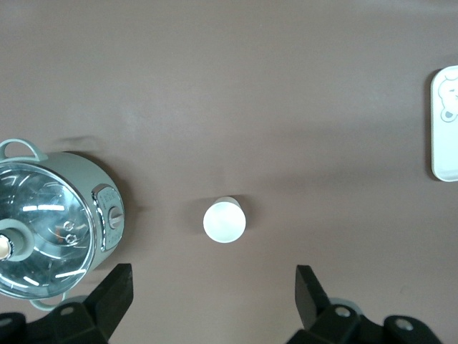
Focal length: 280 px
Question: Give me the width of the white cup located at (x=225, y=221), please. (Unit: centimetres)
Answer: 7.7

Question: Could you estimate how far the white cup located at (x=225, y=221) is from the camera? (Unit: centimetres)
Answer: 49.9

